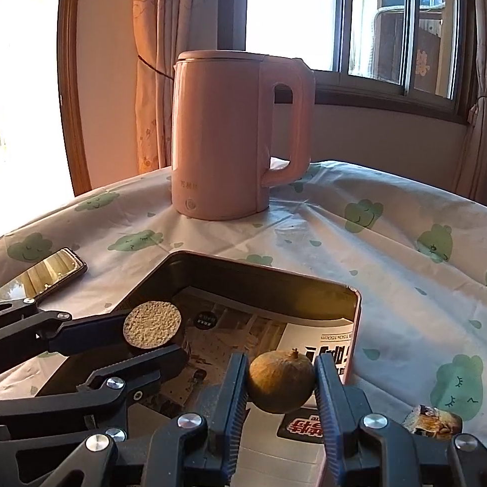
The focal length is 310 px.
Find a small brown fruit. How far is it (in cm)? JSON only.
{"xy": [281, 381], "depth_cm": 10.2}
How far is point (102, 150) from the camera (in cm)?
83.1
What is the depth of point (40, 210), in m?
0.833
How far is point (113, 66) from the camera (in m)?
0.677
